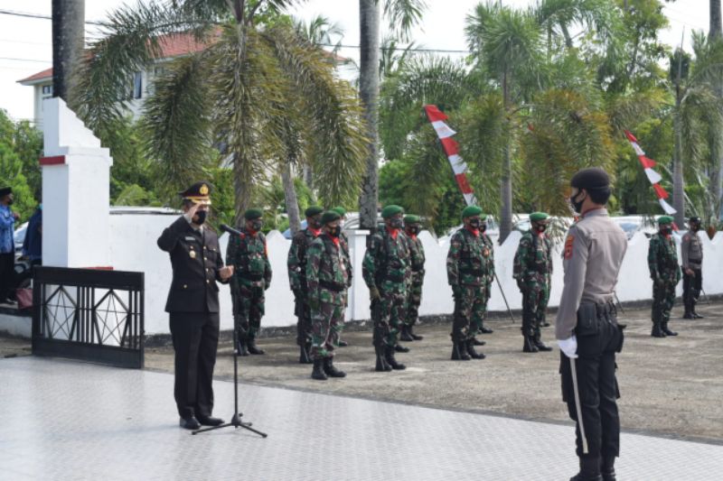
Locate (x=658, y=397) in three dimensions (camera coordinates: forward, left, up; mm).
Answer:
(10352, -2948, -1561)

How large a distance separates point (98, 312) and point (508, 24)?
10833mm

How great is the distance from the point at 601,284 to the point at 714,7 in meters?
28.2

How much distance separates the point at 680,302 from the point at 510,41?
8270mm

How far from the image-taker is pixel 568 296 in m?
6.15

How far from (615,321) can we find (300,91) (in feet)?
31.8

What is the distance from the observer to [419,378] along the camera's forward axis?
11.6 meters

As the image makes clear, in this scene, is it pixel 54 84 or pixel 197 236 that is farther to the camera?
pixel 54 84

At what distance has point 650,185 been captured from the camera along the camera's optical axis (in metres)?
30.4

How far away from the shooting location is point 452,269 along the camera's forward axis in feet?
43.4

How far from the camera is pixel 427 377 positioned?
38.2 feet

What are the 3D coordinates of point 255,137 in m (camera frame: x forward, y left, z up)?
(13.87, 1.41, 1.37)

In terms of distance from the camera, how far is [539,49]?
20.5m

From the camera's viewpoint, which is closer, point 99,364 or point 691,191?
point 99,364

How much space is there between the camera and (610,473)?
6254mm

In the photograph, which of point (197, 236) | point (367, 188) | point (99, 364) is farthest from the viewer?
point (367, 188)

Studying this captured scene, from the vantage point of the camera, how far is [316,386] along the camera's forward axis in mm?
10914

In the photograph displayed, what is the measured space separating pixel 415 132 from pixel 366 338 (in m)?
7.60

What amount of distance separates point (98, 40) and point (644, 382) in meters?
9.03

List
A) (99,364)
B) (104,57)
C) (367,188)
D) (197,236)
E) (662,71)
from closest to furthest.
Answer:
(197,236) < (99,364) < (104,57) < (367,188) < (662,71)

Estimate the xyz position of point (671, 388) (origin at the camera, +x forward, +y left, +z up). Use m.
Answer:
(10.99, -3.26, -1.56)

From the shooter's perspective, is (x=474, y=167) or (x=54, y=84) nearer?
(x=54, y=84)

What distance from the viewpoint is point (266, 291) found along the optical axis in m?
16.0
